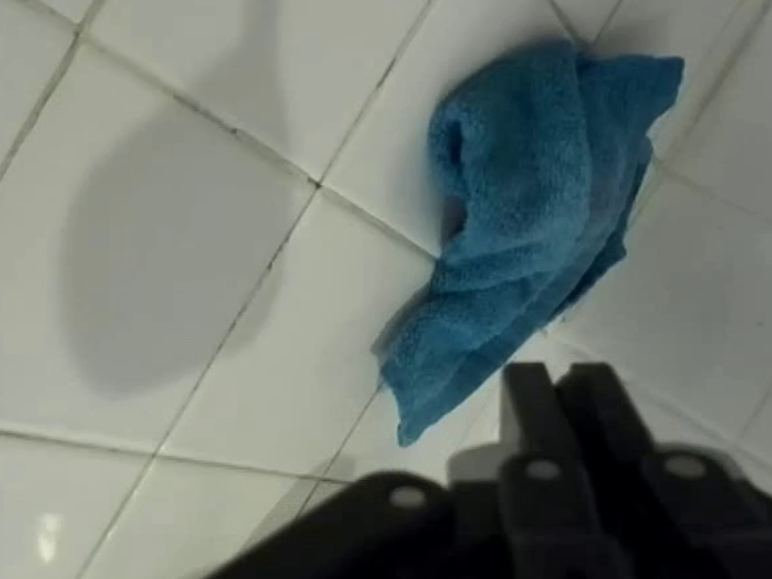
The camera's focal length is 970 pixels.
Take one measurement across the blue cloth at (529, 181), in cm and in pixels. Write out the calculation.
Real size ≈ 16.6 cm
Endpoints: (453, 412), (576, 40)
Size in pixels = √((576 − 453)² + (412 − 40)²) = 392 px
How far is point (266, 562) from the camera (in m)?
0.108
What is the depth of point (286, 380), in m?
0.385
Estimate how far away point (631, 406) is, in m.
0.150
